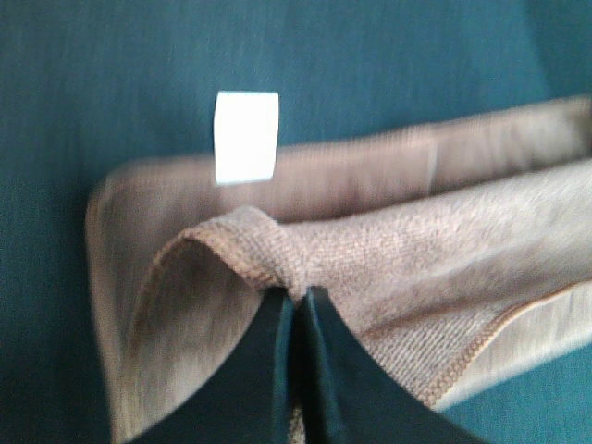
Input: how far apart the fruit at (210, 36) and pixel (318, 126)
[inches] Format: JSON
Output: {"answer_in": null}
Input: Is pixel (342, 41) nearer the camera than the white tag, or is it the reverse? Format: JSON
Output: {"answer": "white tag"}
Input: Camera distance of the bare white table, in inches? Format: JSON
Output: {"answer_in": null}
